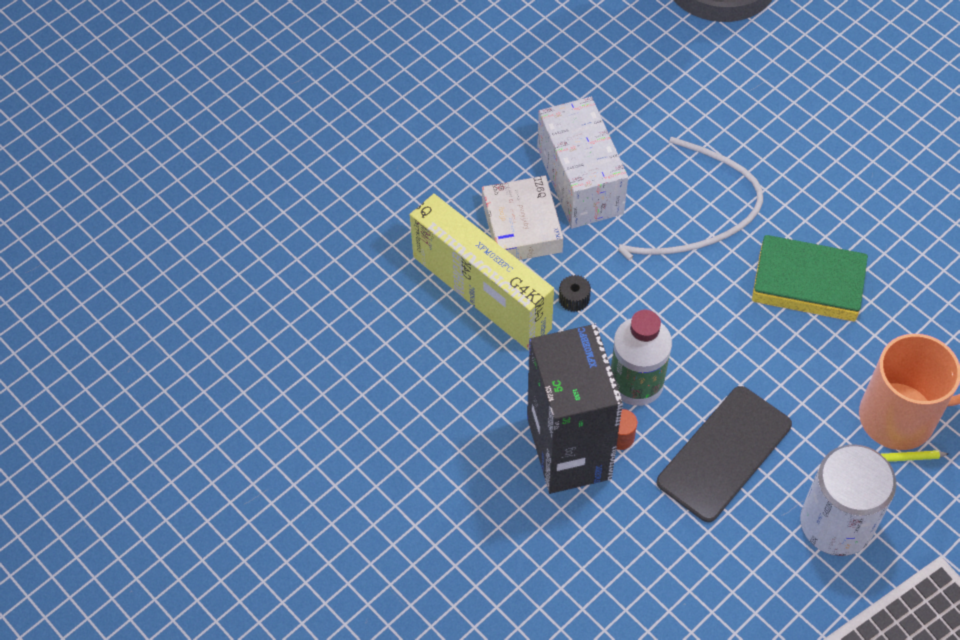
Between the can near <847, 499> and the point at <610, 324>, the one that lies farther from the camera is the point at <610, 324>.
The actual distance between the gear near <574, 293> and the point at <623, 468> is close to 0.2 metres.
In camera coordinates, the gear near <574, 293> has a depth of 1.7 metres.
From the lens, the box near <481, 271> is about 1.6 metres away.
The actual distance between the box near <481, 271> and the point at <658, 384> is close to 0.2 metres.
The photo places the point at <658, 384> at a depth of 1.6 metres.
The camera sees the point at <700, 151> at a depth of 1.8 metres.
